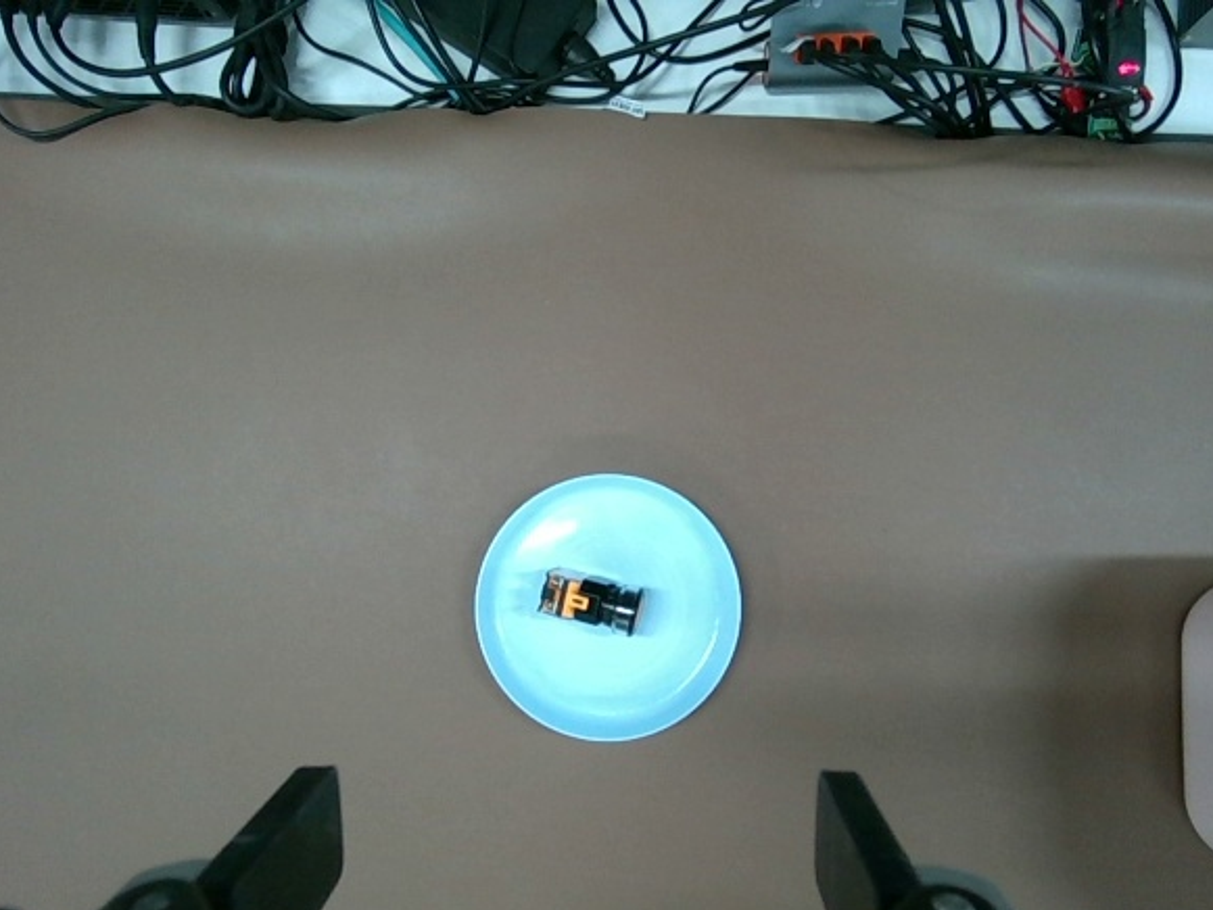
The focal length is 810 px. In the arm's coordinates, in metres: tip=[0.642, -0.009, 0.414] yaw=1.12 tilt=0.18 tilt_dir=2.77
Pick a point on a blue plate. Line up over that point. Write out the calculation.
Blue plate: at (591, 683)
Going straight down, the gripper lands at: (625, 647)
Error right in the image ≈ -0.024 m
Error up in the image ≈ -0.025 m
Image right, in the arm's axes = (cos(yaw), sin(yaw)) = (cos(1.12), sin(1.12)) = (0.436, 0.900)
Image up, in the arm's axes = (-sin(yaw), cos(yaw)) = (-0.900, 0.436)
Move = error right · image right + error up · image up = -0.024 · (0.436, 0.900) + (-0.025) · (-0.900, 0.436) = (0.012, -0.033) m
New position = tip + move = (0.642, -0.009) + (0.012, -0.033) = (0.654, -0.042) m
Distance to move = √(0.012² + (-0.033)²) = 0.035 m
Lined up before the move (within 0.02 m)? 0.035 ≥ 0.02, so no
